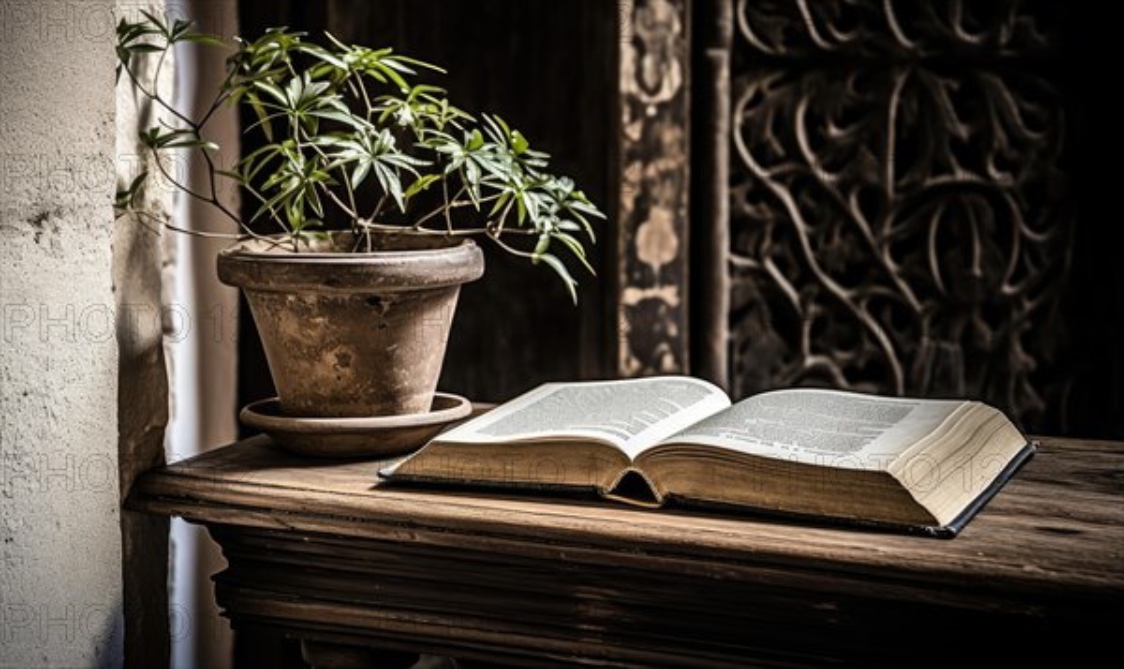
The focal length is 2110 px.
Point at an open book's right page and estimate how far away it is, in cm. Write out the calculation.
Location: (823, 426)
Opposite edges: (665, 441), (961, 403)
Apparent span = √((961 - 665)² + (441 - 403)²) = 298 px
Physical span ≈ 16.7 cm
Depth = focal length × physical span / apparent span = 2110 × 16.7 / 298 = 118.2 cm
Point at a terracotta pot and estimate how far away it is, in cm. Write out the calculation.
Location: (353, 317)
Opposite edges: (253, 317), (452, 317)
Apparent span = 452 - 253 = 199 px
Physical span ≈ 11.6 cm
Depth = focal length × physical span / apparent span = 2110 × 11.6 / 199 = 123.0 cm
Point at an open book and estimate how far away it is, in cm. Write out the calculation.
Location: (740, 450)
Opposite edges: (386, 467), (1021, 461)
Apparent span = √((1021 - 386)² + (467 - 461)²) = 635 px
Physical span ≈ 35.0 cm
Depth = focal length × physical span / apparent span = 2110 × 35.0 / 635 = 116.3 cm
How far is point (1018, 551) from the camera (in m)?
1.07
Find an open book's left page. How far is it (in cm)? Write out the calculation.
Location: (598, 411)
Opposite edges: (441, 437), (725, 400)
Apparent span = √((725 - 441)² + (437 - 400)²) = 286 px
Physical span ≈ 16.8 cm
Depth = focal length × physical span / apparent span = 2110 × 16.8 / 286 = 123.9 cm
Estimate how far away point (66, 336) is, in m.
1.18
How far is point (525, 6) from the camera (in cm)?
163.8
